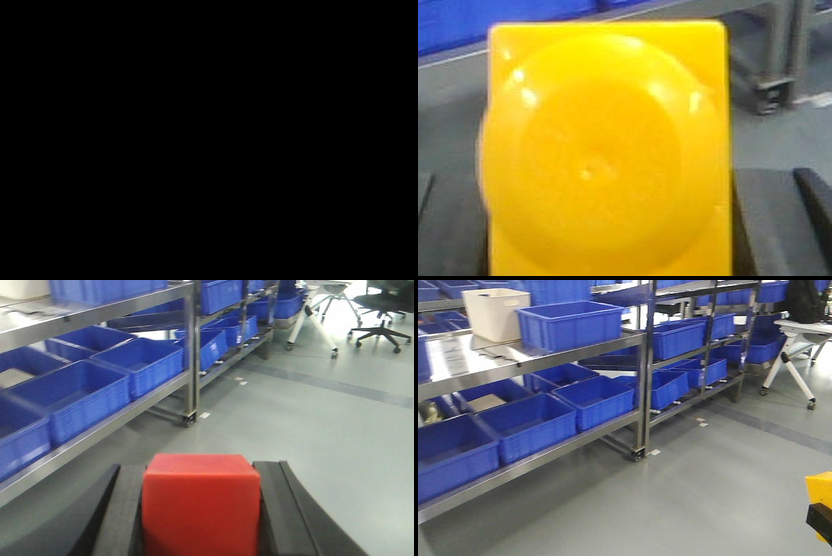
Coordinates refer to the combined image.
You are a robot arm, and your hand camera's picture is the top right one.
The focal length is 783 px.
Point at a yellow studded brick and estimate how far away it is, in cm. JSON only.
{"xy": [605, 191], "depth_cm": 8.9}
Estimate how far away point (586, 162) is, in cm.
8.9
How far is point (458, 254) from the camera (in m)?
0.10
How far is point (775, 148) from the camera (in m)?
1.86
